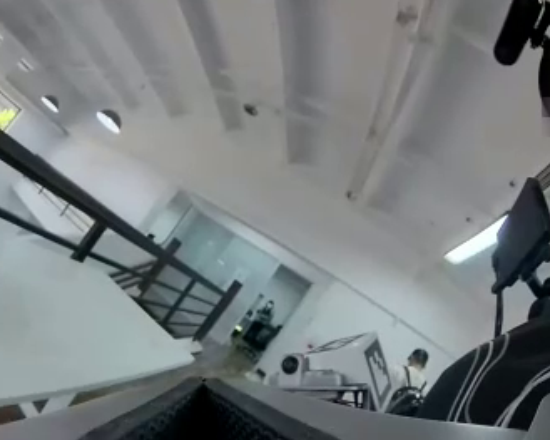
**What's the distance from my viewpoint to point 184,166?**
~5395 millimeters

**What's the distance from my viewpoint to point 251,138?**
~5585 millimeters

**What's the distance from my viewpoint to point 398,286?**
~4242 millimeters

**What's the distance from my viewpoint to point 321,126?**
~4185 millimeters

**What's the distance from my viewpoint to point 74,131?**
~5995 millimeters

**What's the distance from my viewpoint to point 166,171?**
~5378 millimeters

